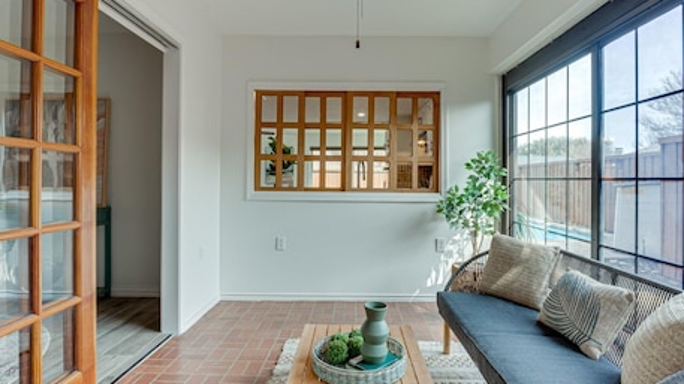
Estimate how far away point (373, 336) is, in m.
1.683
